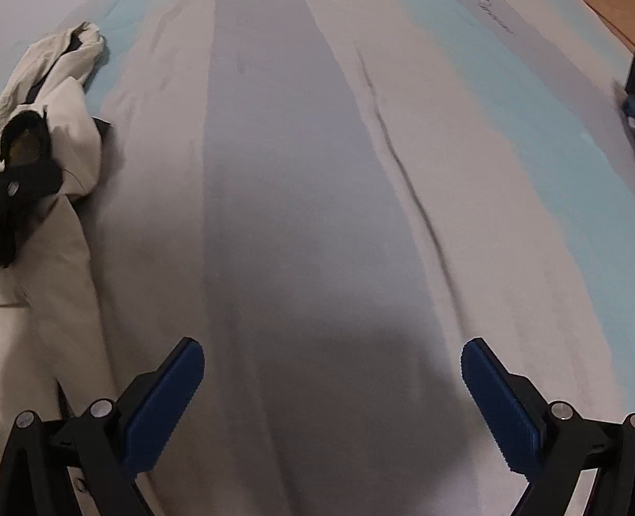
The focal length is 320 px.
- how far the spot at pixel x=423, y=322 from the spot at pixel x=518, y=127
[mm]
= 236
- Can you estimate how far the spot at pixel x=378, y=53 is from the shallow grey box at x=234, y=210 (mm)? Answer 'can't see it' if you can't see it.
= can't see it
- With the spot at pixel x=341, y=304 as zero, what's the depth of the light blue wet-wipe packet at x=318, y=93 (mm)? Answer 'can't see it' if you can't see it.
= can't see it
